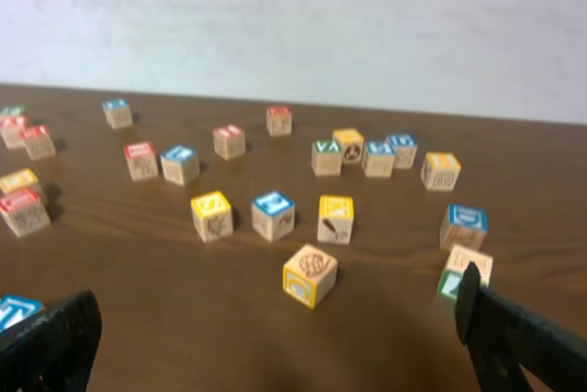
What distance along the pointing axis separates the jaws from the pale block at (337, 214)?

20.5 centimeters.

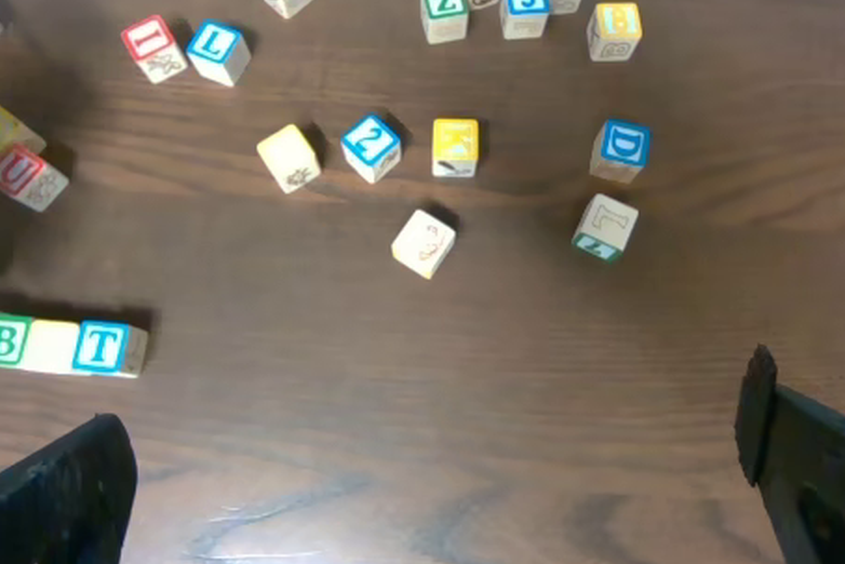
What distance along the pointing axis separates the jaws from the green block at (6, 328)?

23.5 centimeters.

